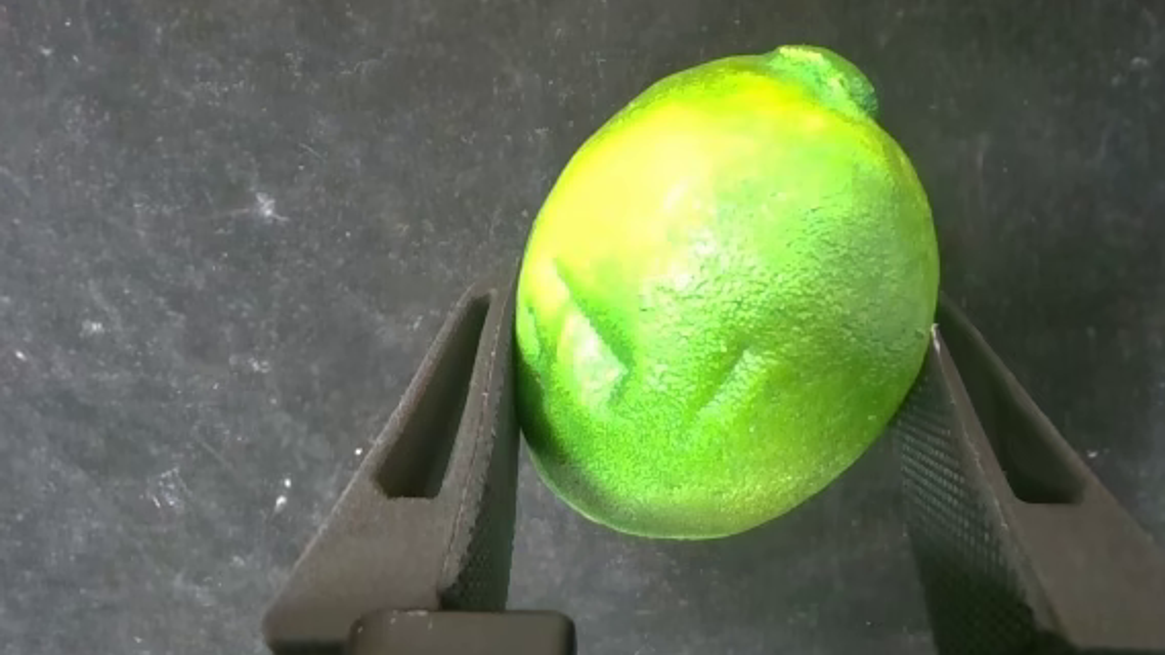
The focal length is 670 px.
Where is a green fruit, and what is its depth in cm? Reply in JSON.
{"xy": [725, 306], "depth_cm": 8.6}
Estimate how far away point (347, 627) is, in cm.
7.0
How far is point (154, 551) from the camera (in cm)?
17.2
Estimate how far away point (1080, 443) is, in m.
0.144
